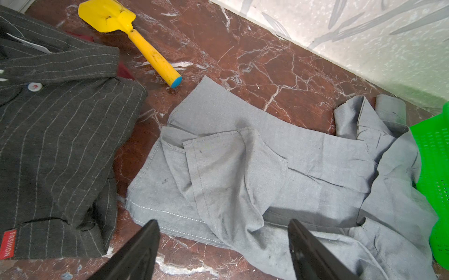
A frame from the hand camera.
Input: As seen from the camera, a string stretched from the yellow toy shovel to the gripper would run in which direction, right or left?
A: right
B: left
Output: A: right
Input: To drag the dark pinstriped shirt located at column 66, row 124 away from the centre of the photo, which way should it be pulled, left or right?
A: left
B: right
Output: A: left
Input: Using screen coordinates where y increases downward, is the dy needed to move a cursor from the yellow tool handle to the yellow toy shovel negative or positive?
A: negative
B: positive
Output: A: negative
Input: When laying out callouts, which side of the yellow toy shovel, right or left, is nearer the gripper?
A: right
B: left
Output: A: right
Input: If the gripper's shell got scuffed by the yellow tool handle, which side, right or left in the camera's view, would the scuff least likely be on?
A: right
B: left
Output: A: right
